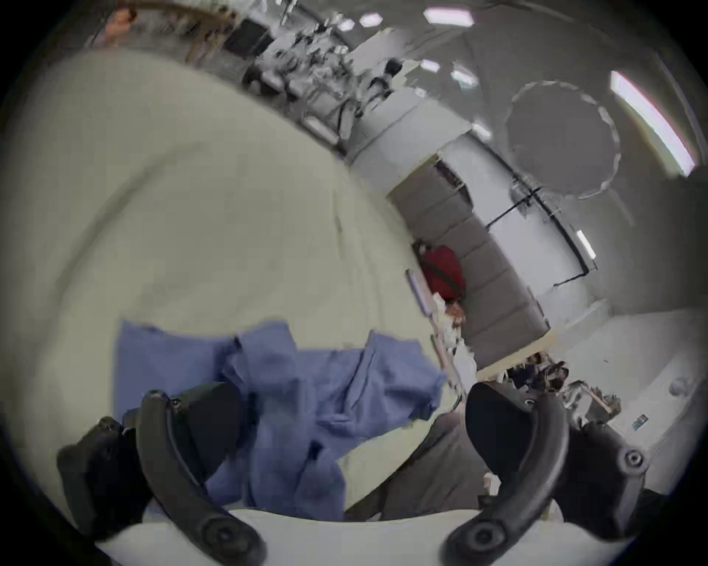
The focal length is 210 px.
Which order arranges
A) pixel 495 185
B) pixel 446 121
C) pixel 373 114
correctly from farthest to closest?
pixel 495 185
pixel 373 114
pixel 446 121

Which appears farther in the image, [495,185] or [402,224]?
[495,185]

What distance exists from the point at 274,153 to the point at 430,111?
314.1 centimetres

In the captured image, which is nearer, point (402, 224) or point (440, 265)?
point (440, 265)

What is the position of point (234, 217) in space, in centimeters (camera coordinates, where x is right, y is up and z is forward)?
(-16.5, 9.1, 24.9)

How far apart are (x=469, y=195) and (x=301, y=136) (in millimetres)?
4277

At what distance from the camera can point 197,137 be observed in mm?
250

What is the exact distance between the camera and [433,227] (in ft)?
3.30

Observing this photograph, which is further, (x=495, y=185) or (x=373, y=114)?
(x=495, y=185)

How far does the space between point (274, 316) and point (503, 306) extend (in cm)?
87.4

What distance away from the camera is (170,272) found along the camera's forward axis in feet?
0.49

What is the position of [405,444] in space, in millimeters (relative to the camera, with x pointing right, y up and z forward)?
(80, -252, 259)

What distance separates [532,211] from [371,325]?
7.62 metres

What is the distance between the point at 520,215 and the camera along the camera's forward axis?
514.4 centimetres

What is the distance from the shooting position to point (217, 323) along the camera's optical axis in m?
0.17

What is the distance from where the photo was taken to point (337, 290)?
348 mm

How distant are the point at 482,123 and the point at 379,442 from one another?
953.9 cm

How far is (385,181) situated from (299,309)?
289.3 cm

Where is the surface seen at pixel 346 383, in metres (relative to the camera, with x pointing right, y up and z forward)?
(-0.009, -0.108, 0.211)

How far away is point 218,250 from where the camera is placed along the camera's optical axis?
0.21 meters

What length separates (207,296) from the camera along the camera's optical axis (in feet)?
0.57

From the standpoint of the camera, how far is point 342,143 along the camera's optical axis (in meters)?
2.14

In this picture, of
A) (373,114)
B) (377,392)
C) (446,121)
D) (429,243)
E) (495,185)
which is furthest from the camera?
(495,185)
